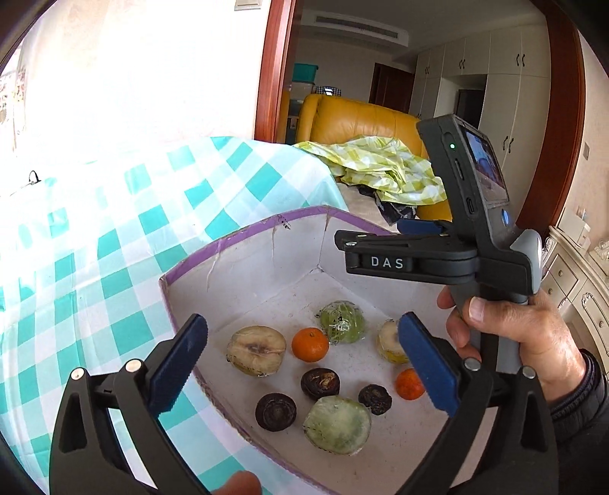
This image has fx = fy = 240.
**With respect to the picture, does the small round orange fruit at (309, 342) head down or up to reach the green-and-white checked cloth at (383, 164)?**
Up.

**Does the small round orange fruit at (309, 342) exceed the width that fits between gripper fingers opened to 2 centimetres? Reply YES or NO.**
YES.

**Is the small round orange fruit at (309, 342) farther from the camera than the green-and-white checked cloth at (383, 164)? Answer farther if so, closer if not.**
Closer.

